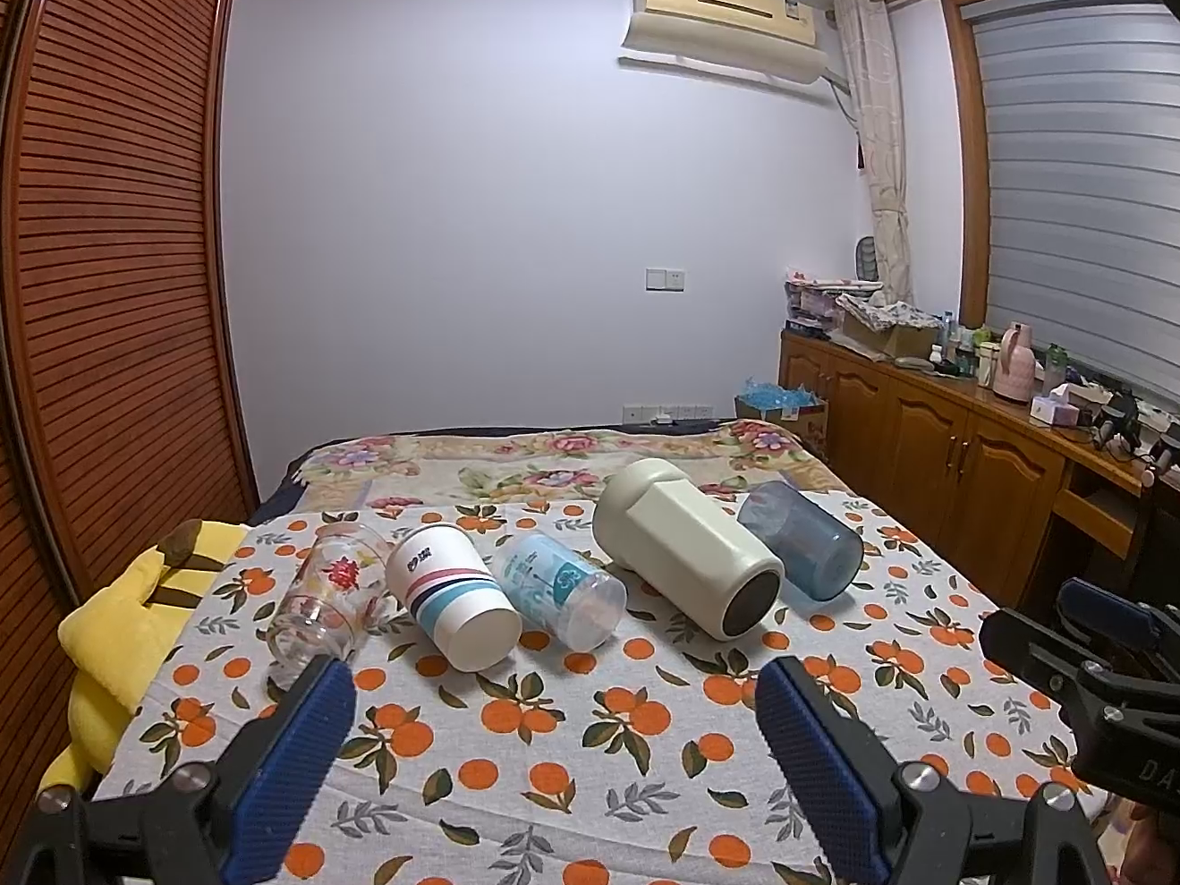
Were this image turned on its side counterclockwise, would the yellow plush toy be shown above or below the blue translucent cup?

Below

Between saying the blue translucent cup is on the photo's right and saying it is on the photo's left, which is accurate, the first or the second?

The first

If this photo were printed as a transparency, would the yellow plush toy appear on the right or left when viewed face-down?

Right

